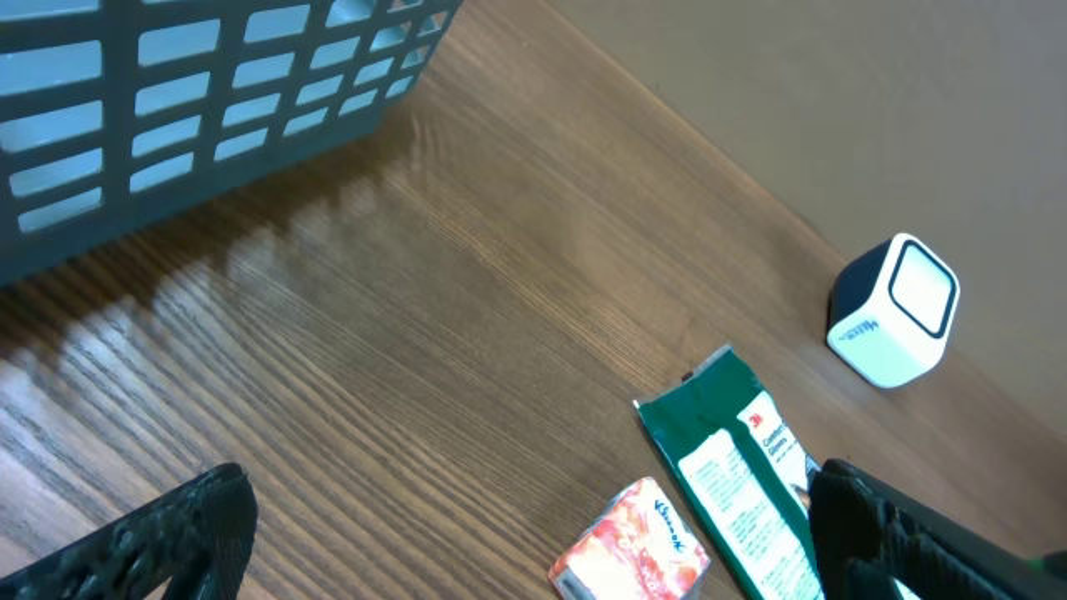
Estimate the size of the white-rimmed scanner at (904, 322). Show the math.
Physical size: about 11.7 cm
Edges: (848, 266), (939, 357)
Size in pixels = sqrt((939 - 848)^2 + (357 - 266)^2) = 129 px
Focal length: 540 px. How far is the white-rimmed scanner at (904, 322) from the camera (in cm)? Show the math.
Distance = focal length * physical size / size in pixels = 540 * 11.7 / 129 = 49.0 cm
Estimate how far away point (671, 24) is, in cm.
56.5
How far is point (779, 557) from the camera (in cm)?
32.5
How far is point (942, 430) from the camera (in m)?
0.54
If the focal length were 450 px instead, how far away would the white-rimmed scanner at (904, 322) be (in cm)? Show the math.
Distance = focal length * physical size / size in pixels = 450 * 11.7 / 129 = 40.8 cm
